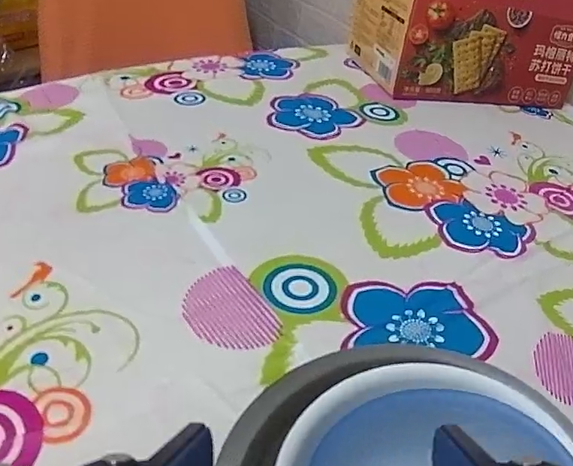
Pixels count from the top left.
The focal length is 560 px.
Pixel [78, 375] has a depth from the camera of 24.1 centimetres.
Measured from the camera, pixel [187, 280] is 29.7 centimetres away.
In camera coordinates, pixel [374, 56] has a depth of 54.4 centimetres.
